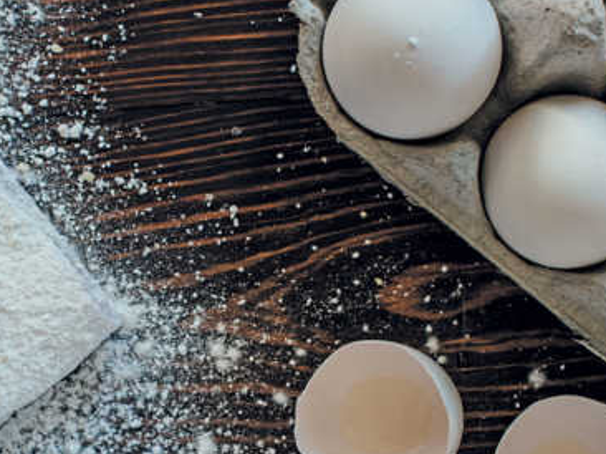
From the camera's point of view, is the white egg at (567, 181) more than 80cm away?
no
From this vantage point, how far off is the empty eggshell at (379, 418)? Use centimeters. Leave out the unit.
40.6
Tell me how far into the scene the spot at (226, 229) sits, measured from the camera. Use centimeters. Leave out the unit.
41.5
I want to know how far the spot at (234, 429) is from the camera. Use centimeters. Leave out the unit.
41.6
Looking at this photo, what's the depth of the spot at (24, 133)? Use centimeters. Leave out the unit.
41.5
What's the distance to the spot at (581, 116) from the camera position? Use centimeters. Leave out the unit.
37.2
